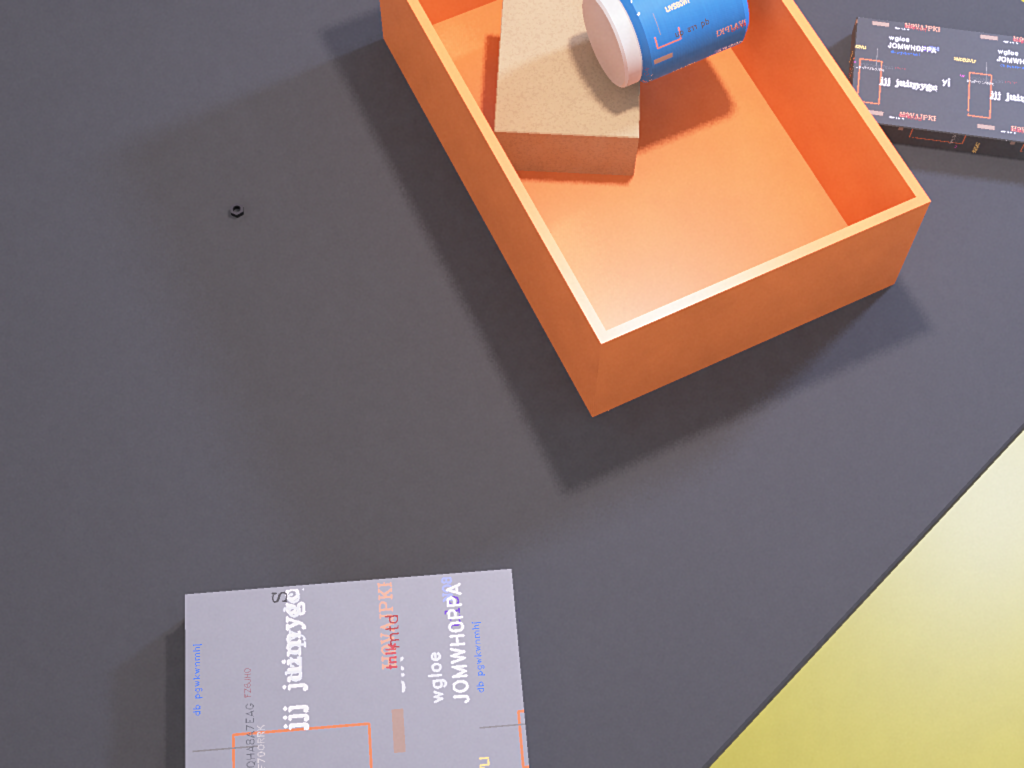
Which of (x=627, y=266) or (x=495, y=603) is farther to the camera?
(x=627, y=266)

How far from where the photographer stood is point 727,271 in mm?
1287

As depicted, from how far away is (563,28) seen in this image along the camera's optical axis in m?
1.318

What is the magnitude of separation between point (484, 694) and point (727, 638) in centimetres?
17.7

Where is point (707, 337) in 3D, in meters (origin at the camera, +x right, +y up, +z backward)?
(0.141, 0.033, -1.206)

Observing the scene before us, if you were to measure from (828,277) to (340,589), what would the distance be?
41.4 cm

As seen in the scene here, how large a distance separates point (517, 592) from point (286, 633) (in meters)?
0.164

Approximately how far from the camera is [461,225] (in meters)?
1.307

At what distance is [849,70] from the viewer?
1367 millimetres

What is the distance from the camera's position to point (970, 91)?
4.386 feet

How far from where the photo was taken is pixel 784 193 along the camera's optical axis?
1318 millimetres

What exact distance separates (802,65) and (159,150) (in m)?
0.507

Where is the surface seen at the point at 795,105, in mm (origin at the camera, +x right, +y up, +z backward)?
(221, 217, -1306)

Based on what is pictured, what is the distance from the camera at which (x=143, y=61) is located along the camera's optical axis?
53.98 inches

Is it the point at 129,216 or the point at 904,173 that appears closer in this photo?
the point at 904,173

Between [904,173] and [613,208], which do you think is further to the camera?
[613,208]

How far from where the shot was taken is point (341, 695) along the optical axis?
1.115 meters

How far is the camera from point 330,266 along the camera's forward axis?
1.290 metres

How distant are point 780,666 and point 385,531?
0.292m

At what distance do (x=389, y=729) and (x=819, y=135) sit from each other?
21.86 inches

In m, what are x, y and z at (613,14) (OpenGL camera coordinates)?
(0.074, 0.270, -1.227)
